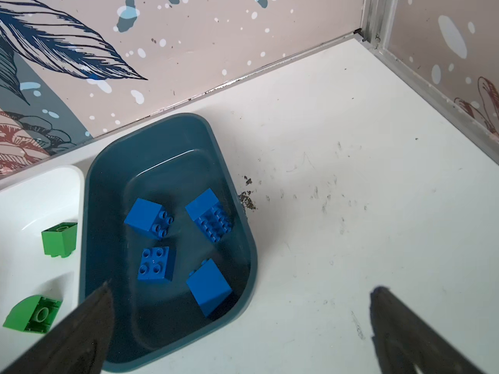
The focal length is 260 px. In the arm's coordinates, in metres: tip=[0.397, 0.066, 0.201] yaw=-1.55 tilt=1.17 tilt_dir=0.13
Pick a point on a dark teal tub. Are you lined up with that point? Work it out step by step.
Dark teal tub: pixel (162, 141)
Spot straight below the gripper: (289, 345)
Gap right in the picture ≈ -0.147 m
Gap up in the picture ≈ 0.221 m
Picture right, in the arm's axes = (cos(yaw), sin(yaw)) = (cos(-1.55), sin(-1.55)) = (0.021, -1.000)
Picture up, in the arm's axes = (-sin(yaw), cos(yaw)) = (1.000, 0.021)
Move = gap right × picture right + gap up × picture up = -0.147 × (0.021, -1.000) + 0.221 × (1.000, 0.021) = (0.218, 0.152) m
Target = tip + move = (0.397, 0.066) + (0.218, 0.152) = (0.615, 0.218) m
Length of the move = √(0.218² + 0.152²) = 0.266 m
Lined up (within 0.02 m)? 0.266 ≥ 0.02, so no
